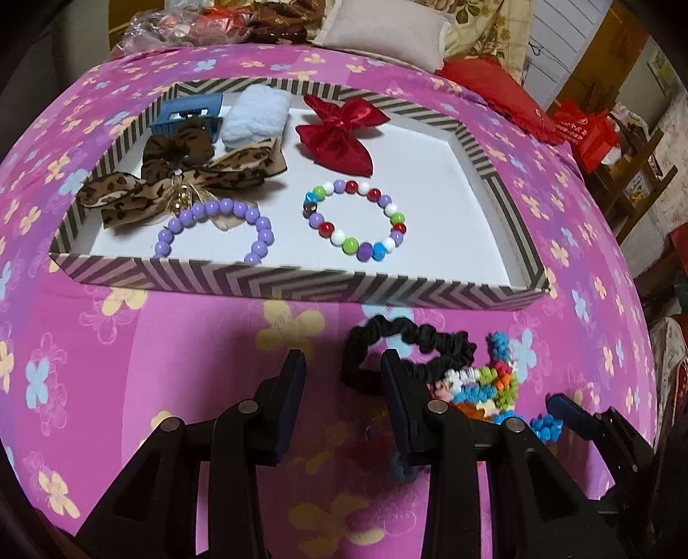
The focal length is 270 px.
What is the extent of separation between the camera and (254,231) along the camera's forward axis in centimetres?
15.4

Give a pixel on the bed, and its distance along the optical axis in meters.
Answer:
[128,344], 0.107 meters

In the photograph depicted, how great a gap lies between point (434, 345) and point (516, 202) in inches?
9.38

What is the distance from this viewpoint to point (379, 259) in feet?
0.531

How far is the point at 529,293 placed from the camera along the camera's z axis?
0.143 meters

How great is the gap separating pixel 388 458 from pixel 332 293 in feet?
0.299

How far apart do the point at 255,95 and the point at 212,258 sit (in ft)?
0.467

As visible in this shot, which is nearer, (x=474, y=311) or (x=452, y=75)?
(x=474, y=311)

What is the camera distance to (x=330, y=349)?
0.135 m

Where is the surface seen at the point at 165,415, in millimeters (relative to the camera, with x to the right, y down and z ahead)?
(-89, 63, 99)

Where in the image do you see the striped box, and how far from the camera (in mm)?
(301, 285), 123 mm

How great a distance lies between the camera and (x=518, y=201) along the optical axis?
261 mm

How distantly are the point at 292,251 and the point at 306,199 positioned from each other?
0.039m

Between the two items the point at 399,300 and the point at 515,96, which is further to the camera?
the point at 515,96

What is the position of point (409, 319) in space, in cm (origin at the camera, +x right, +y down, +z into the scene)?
(3.9, 1.8, 15.4)

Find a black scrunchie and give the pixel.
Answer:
(403, 344)

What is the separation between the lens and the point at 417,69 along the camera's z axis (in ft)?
1.865

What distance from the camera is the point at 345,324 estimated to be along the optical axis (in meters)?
0.143

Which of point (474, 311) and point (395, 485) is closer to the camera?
point (395, 485)

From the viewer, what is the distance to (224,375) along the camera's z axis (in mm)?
116
